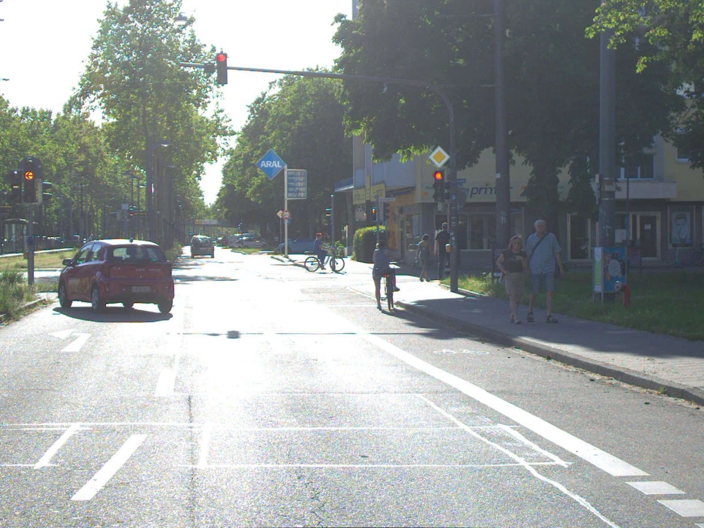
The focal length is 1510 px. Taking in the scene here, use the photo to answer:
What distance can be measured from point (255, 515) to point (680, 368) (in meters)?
9.49

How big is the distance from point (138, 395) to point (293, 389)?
1569 millimetres

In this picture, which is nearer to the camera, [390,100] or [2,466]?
[2,466]

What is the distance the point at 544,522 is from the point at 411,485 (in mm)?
1203

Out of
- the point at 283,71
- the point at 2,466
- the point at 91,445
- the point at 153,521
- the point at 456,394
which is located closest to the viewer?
the point at 153,521

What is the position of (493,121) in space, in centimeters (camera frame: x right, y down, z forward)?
(388, -387, 4112)

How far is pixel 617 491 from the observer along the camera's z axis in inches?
355

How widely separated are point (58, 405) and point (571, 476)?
5607mm

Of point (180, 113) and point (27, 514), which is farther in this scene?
point (180, 113)

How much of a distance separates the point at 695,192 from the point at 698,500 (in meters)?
64.1

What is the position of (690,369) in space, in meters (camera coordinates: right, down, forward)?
(3.73, 1.15, 16.60)

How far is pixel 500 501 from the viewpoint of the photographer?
28.2ft

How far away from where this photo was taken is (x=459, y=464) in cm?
996

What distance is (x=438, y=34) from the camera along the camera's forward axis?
41.5 metres

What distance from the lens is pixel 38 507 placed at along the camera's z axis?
8226 millimetres

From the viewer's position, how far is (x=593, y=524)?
26.0 ft

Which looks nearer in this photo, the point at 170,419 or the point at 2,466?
the point at 2,466

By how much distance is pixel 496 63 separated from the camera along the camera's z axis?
135 feet

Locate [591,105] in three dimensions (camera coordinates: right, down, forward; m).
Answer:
(6.21, -4.09, 39.03)

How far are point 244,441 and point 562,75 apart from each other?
27735mm

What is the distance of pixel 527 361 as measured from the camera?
63.0 ft

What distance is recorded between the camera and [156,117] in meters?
78.1

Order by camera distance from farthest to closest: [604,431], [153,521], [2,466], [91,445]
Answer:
[604,431], [91,445], [2,466], [153,521]
